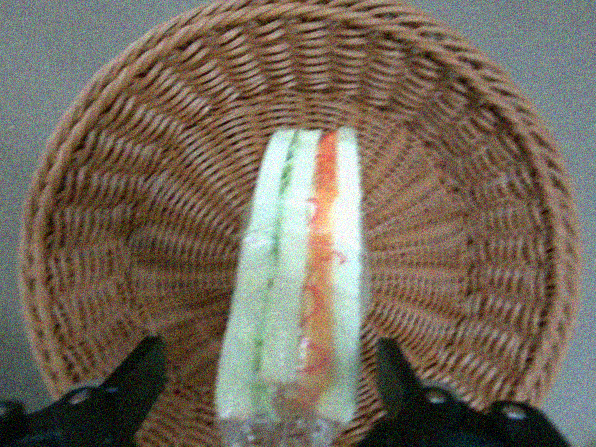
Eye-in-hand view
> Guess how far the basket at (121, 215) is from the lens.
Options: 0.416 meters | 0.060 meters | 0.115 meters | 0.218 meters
0.218 meters
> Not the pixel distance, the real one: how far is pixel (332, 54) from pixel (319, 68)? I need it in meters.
0.011 meters
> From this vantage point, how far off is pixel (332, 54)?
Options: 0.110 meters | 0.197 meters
0.197 meters
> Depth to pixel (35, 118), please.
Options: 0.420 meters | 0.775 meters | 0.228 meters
0.228 meters
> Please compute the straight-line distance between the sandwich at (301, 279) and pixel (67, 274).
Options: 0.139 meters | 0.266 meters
0.139 meters
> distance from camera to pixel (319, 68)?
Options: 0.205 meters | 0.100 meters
0.205 meters
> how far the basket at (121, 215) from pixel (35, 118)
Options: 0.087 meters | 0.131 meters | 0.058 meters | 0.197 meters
0.087 meters
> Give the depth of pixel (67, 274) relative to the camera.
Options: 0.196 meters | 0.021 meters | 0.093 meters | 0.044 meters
0.196 meters
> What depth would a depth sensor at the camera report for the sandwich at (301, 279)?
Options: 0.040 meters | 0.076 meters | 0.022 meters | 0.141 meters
0.141 meters
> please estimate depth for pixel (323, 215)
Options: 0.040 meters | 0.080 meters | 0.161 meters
0.161 meters
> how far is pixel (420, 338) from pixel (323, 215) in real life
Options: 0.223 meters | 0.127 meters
0.127 meters
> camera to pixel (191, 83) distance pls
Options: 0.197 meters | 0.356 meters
0.197 meters
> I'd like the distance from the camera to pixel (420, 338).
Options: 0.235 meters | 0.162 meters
0.235 meters
